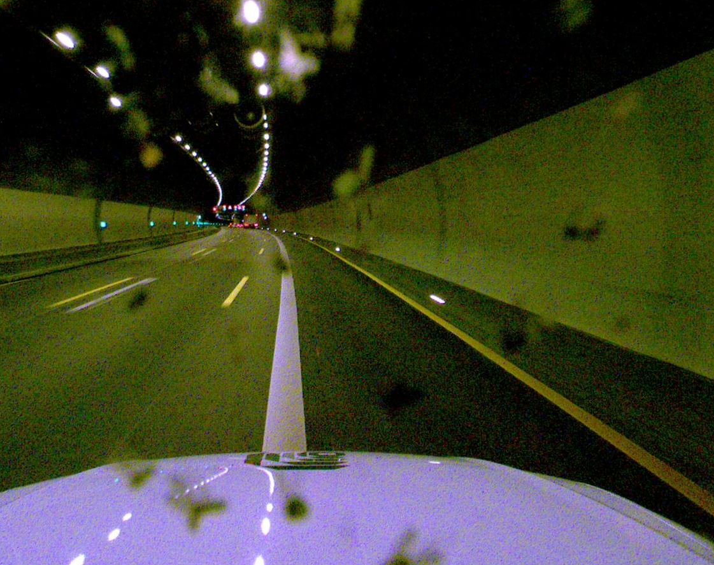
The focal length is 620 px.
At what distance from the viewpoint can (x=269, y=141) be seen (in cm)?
4510

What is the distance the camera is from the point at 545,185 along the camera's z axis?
10.1 meters

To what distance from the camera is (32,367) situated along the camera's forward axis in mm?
6391

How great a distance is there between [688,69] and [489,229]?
692 centimetres

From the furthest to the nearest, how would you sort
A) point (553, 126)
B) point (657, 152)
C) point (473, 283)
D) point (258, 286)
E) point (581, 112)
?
point (258, 286)
point (473, 283)
point (553, 126)
point (581, 112)
point (657, 152)

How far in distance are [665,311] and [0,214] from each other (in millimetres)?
27016

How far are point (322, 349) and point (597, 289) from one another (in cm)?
374

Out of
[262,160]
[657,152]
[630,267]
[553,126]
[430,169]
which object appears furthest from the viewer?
[262,160]

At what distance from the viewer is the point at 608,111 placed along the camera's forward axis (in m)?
7.74

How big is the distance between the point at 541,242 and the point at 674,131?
3878 mm

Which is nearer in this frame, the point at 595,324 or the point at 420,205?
the point at 595,324

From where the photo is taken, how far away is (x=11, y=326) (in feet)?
29.0

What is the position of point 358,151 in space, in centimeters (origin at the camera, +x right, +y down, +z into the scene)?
(-3, -542, 2541)

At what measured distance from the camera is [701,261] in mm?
6577

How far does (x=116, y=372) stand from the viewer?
6.20 meters

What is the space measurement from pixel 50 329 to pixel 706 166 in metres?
8.41

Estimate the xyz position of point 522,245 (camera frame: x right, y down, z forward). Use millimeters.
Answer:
(2821, -679, 11200)

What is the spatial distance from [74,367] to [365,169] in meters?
21.5

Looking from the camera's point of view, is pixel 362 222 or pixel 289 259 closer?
pixel 289 259

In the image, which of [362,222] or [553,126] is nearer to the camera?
[553,126]

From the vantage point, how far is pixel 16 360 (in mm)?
6777

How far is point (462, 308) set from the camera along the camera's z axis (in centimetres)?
1028

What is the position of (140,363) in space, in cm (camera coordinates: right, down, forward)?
(-236, 85, 655)
